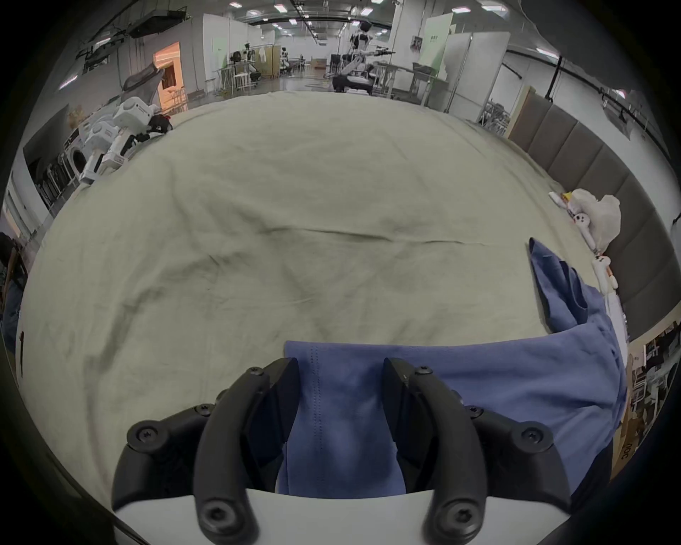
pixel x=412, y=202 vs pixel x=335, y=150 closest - pixel x=412, y=202
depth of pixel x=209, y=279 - 12 centimetres
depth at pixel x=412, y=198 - 20 centimetres
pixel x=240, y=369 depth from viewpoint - 10 centimetres
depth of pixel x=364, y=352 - 12 centimetres
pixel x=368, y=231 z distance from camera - 16 centimetres
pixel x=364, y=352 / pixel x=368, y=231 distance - 9 centimetres
